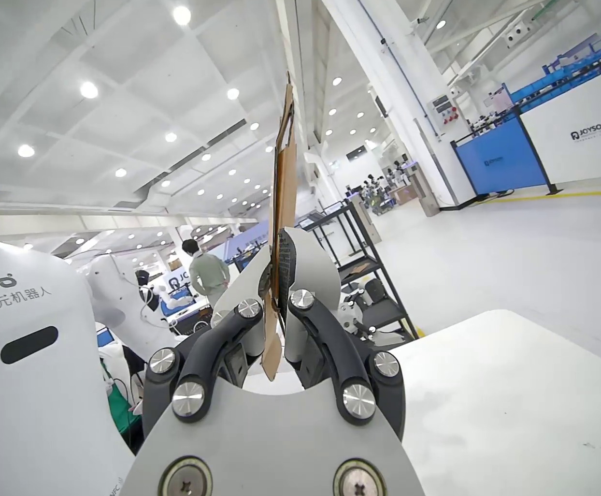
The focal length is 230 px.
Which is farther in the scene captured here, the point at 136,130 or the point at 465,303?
the point at 136,130

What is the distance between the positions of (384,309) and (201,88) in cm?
418.0

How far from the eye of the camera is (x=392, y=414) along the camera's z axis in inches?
2.52

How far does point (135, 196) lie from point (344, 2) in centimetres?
543.7

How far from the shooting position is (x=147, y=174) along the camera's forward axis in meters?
4.472

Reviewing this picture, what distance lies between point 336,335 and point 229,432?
40 mm

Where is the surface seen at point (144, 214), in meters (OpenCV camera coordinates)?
(-3.814, -0.789, 5.306)

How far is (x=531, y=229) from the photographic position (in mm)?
2240

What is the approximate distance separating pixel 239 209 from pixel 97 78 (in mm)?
3830

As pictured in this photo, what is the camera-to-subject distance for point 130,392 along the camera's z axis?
1.010 m

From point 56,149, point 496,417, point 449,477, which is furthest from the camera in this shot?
point 56,149

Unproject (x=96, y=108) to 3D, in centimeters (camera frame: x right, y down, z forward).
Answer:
(-283.4, -193.7, 282.5)

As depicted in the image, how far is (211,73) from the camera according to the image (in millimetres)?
3352

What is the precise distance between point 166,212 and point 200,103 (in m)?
3.094

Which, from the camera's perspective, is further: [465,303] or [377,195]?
[377,195]

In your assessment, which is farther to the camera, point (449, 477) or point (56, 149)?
point (56, 149)

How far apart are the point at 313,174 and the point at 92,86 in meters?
4.331

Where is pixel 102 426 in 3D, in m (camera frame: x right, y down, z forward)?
(-0.286, 0.260, 0.302)

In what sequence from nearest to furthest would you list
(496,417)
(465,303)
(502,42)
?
(496,417) → (465,303) → (502,42)

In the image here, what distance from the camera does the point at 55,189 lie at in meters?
3.496

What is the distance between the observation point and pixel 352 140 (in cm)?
604.8

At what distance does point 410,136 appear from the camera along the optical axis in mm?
4289

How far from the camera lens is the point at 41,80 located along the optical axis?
2.136m
